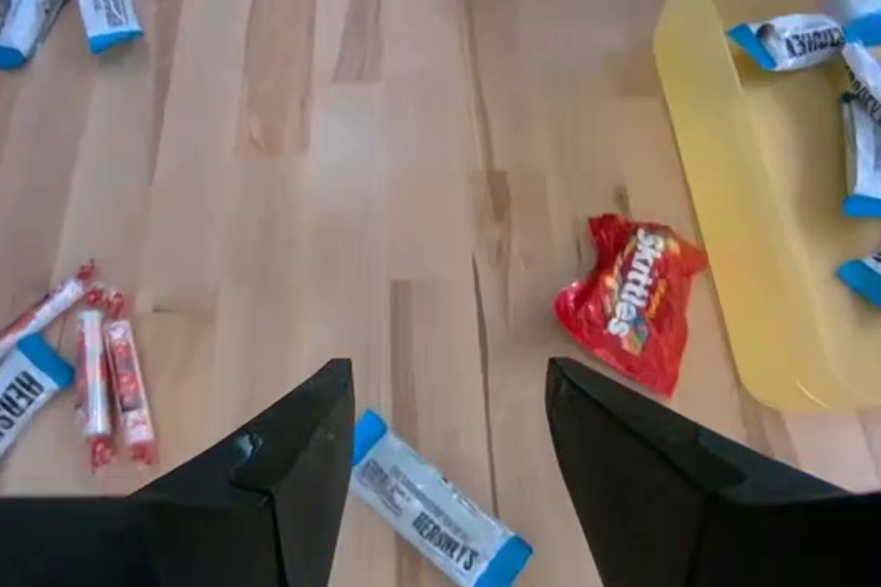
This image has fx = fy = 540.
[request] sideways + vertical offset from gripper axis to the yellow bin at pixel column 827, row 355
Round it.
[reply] 0.14 m to the right, 0.03 m down.
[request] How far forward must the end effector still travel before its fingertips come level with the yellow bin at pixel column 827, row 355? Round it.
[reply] ~0.08 m.
